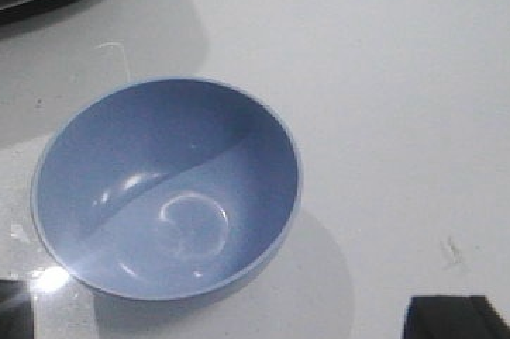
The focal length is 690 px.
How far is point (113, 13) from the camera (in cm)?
49.3
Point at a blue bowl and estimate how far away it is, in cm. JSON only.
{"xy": [166, 186], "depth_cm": 39.7}
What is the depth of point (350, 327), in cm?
34.9
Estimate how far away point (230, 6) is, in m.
0.490
